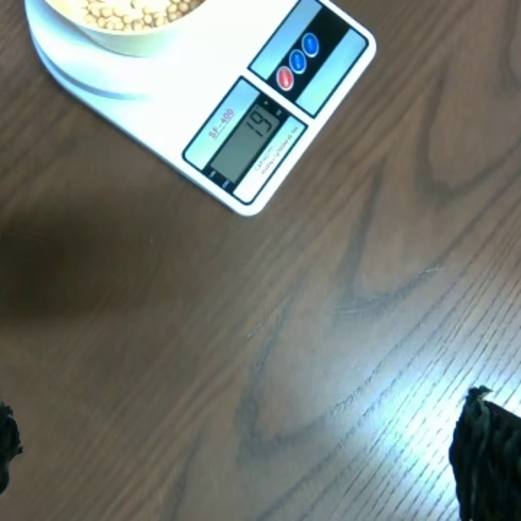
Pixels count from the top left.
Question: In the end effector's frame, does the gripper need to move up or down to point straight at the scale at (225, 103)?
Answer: Up

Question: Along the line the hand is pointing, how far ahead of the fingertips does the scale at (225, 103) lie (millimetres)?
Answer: 248 millimetres

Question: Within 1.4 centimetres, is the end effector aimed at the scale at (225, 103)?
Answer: No

